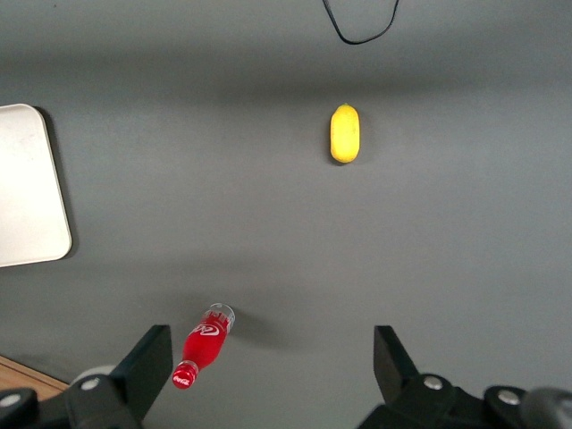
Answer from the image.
How far off is the point at [408, 43] from whoever took this picture? Answer: 53.4 cm.
Is the point at [214, 195] or the point at [140, 375] the nearer one? Answer: The point at [140, 375].
the depth at the point at [340, 203]? Answer: 57.4 cm.
How far is the point at [340, 203] located from the point at [214, 195]? Answer: 20.7 cm.
Say the depth of the point at [372, 132]. Answer: 55.7 cm.
Distance of the point at [177, 37] from camera < 100 cm? Reply YES or NO. Answer: YES.
